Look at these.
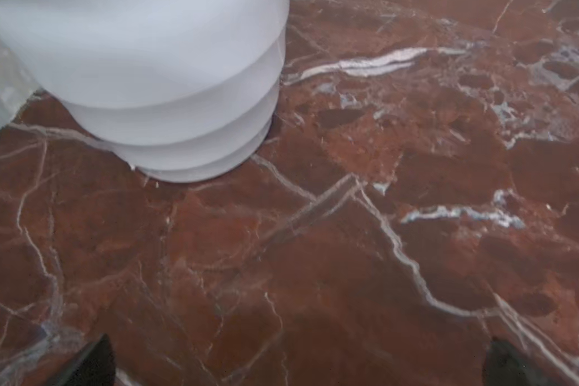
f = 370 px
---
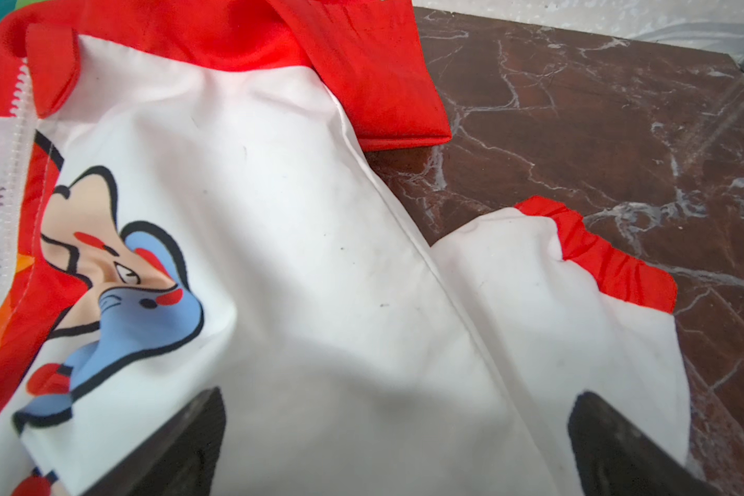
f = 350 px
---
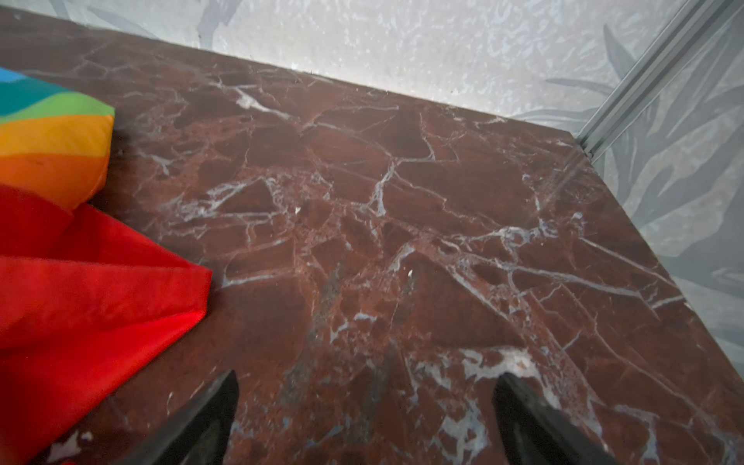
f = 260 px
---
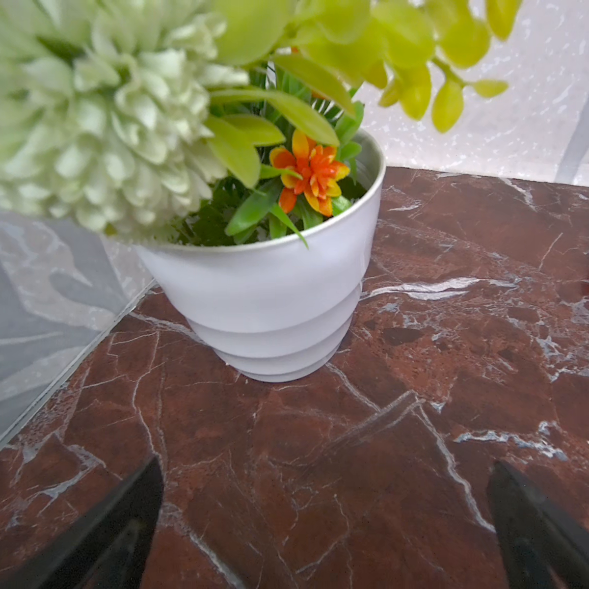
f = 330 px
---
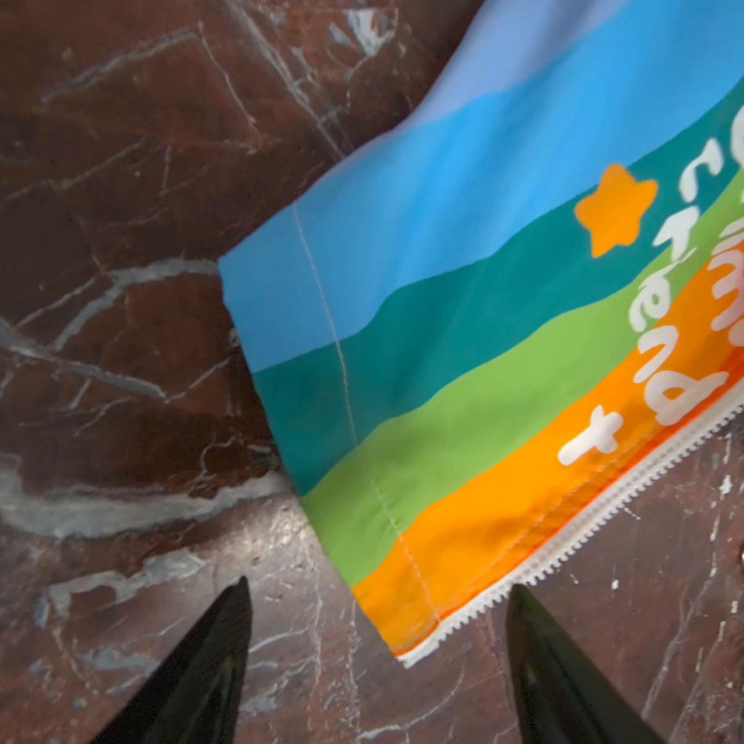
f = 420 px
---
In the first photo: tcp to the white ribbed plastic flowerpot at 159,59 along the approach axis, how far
6.3 centimeters.
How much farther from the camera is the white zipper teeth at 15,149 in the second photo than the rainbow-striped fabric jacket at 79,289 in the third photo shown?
4.4 centimeters.
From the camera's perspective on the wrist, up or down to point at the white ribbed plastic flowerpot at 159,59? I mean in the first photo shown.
Up.
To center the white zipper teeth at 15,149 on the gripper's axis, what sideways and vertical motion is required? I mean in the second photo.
Left: 15.3 centimeters, up: 4.2 centimeters.
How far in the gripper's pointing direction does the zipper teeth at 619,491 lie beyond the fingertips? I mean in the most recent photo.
6.0 centimeters.
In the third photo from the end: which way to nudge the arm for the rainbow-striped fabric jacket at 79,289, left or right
Left.
